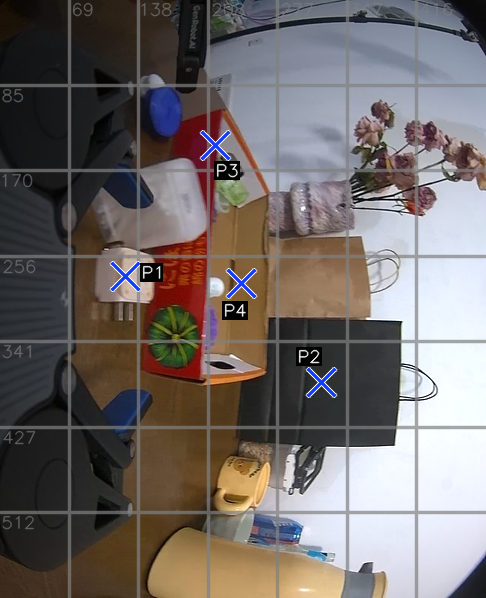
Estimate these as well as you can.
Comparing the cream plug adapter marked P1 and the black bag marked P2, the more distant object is the black bag.
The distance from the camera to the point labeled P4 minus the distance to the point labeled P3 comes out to 202 mm.
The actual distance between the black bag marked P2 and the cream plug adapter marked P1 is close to 431 mm.
